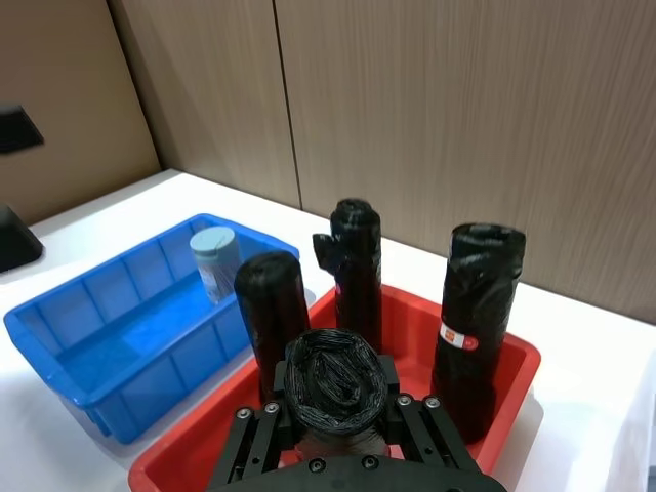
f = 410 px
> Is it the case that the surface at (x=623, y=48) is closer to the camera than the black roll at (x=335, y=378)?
No.
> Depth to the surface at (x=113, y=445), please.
About 33.5 centimeters.
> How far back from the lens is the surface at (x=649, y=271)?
About 37.7 centimeters.
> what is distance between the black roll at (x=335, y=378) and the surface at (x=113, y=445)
About 29.1 centimeters.
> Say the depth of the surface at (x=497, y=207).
About 44.4 centimeters.
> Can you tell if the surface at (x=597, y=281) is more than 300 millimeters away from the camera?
Yes.
